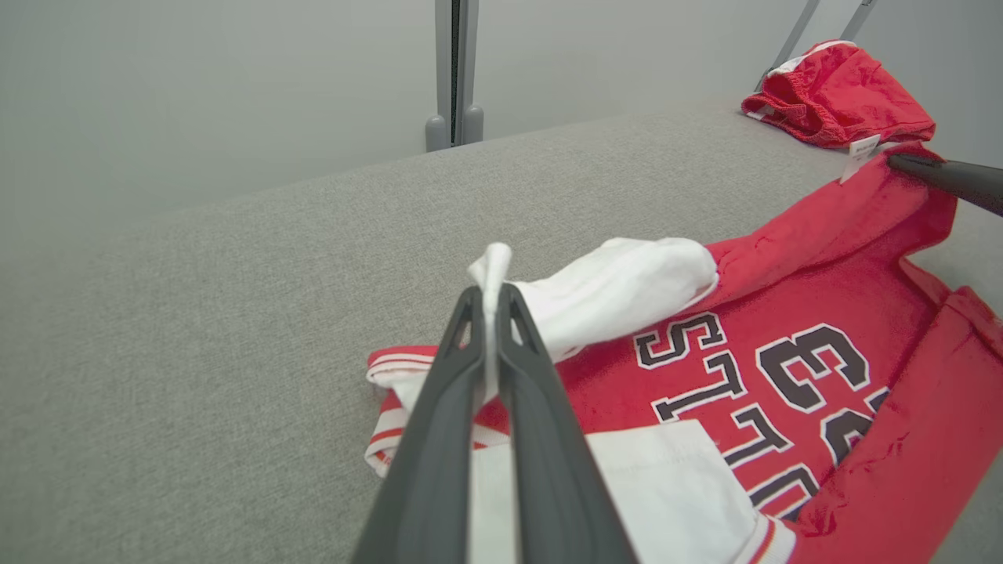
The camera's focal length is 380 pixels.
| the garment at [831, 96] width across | 7.3 inches |
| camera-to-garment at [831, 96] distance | 17.8 inches |
